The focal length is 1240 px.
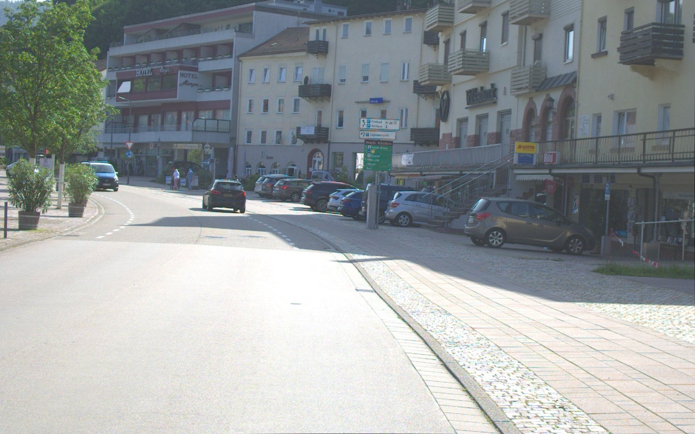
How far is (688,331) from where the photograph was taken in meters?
15.0

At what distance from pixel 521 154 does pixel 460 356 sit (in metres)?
40.0

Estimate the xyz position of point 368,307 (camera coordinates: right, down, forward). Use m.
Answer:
(0.33, 1.35, 17.61)

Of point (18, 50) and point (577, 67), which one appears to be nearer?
point (18, 50)

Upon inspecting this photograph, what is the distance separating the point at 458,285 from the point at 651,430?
14398 mm

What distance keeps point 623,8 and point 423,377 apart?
124ft

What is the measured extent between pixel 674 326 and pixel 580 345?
2869 millimetres

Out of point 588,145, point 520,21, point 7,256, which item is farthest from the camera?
point 520,21

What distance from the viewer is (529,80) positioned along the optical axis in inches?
2230

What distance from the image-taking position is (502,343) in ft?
44.0

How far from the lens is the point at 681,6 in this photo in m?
42.2

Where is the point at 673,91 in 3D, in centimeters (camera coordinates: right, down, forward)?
(1090, -400, 4125)

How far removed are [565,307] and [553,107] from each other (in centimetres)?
3662

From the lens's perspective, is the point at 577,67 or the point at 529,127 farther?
the point at 529,127

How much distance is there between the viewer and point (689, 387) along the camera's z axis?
33.7 feet

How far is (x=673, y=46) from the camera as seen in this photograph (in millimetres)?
39513

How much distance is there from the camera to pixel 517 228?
38612 mm

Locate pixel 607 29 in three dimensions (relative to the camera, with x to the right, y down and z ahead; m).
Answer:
(10.10, -6.99, 47.68)

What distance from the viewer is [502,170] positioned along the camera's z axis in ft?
171

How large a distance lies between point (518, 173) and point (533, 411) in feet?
141

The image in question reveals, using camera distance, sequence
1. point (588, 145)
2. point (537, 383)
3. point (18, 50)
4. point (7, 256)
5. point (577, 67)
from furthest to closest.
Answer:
1. point (577, 67)
2. point (588, 145)
3. point (18, 50)
4. point (7, 256)
5. point (537, 383)

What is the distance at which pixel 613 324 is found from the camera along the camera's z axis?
51.9 ft

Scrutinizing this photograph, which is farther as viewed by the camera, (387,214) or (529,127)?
(529,127)
